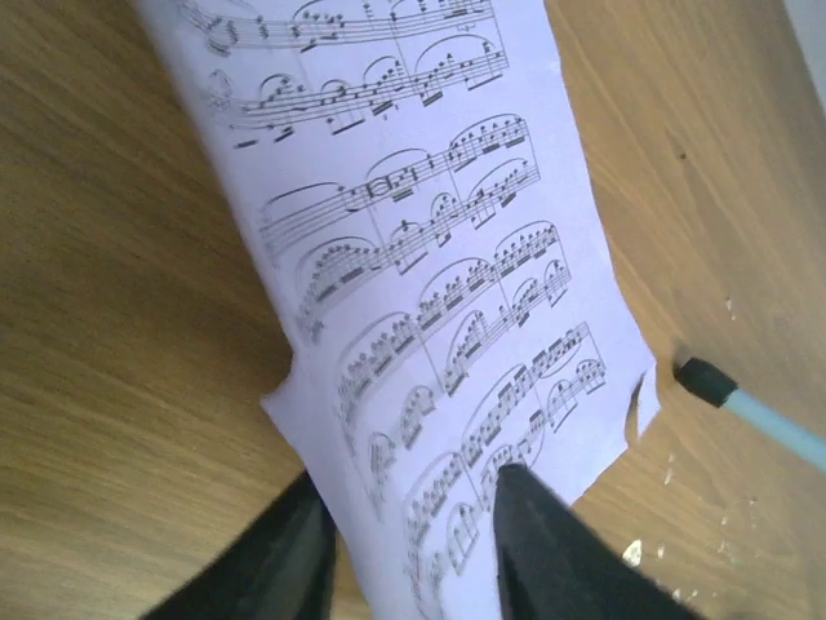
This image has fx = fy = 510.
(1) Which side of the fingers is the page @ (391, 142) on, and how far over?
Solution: Left: 0.7 centimetres.
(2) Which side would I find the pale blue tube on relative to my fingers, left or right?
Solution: Right.
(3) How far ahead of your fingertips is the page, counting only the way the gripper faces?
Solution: 9.9 centimetres.
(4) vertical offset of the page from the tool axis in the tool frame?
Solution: Up: 5.2 centimetres.
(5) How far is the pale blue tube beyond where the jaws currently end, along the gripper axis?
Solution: 12.8 centimetres.
